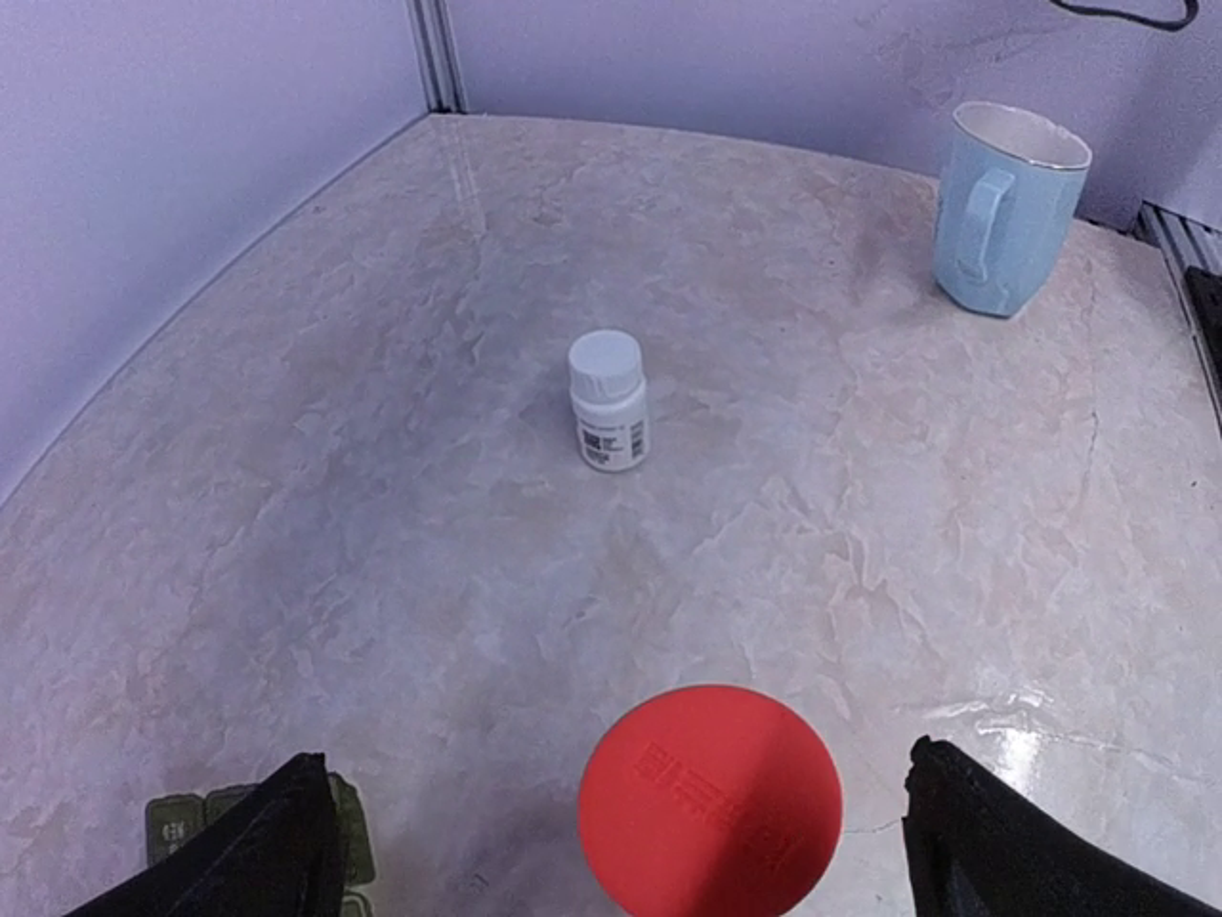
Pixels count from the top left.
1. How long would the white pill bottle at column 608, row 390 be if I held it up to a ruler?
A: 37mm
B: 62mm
B
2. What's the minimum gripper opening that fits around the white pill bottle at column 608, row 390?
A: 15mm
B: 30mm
B
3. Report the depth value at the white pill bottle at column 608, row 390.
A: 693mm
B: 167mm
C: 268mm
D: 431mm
C
